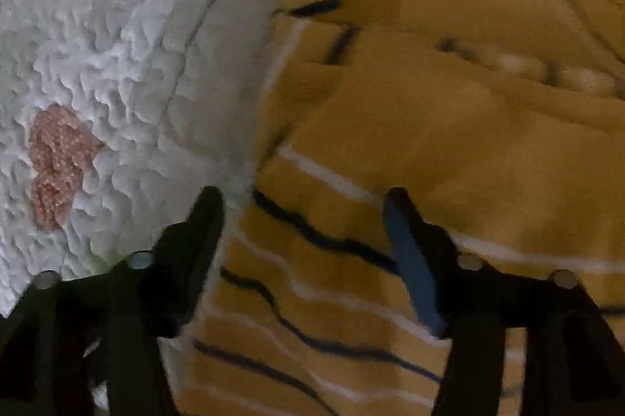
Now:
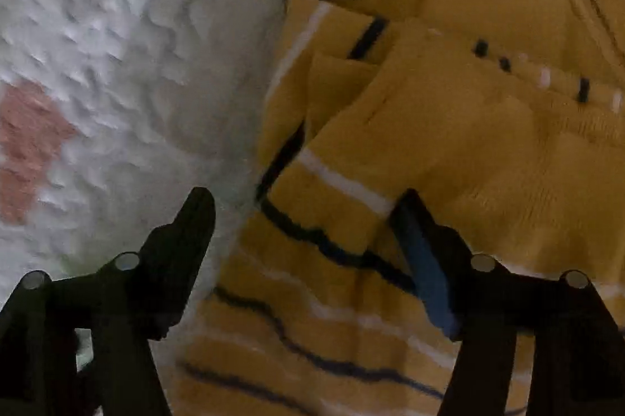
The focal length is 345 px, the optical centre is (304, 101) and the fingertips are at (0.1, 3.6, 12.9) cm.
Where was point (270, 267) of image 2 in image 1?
[272, 259]
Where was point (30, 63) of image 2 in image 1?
[60, 90]
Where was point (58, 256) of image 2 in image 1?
[89, 256]
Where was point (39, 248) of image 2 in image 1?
[71, 251]
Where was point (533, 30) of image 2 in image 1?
[505, 23]
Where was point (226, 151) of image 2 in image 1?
[233, 154]
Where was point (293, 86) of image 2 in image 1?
[282, 93]
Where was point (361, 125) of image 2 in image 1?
[342, 124]
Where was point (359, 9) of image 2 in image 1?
[334, 21]
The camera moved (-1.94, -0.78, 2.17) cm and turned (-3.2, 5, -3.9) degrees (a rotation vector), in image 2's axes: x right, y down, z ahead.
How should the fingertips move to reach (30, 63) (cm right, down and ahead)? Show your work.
Match in image 1: (60, 90)
Lens distortion: too large to triangulate
Estimated depth: about 17.6 cm
Right of the camera: about -18.4 cm
Down from the camera: about -2.5 cm
From the fingertips = (right, down, depth) - fingertips = (-18.4, -2.5, 17.6) - (0.1, 3.6, 12.9) = (-18.5, -6.1, 4.7) cm
Between the fingers? no
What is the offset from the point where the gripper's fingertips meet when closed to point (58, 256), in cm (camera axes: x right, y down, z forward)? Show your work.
Match in image 1: (89, 256)
Lens distortion: too large to triangulate
Estimated depth: about 14.8 cm
Right of the camera: about -14.3 cm
Down from the camera: about 9.0 cm
From the fingertips = (right, down, depth) - fingertips = (-14.3, 9.0, 14.8) - (0.1, 3.6, 12.9) = (-14.4, 5.4, 1.9) cm
Between the fingers? no
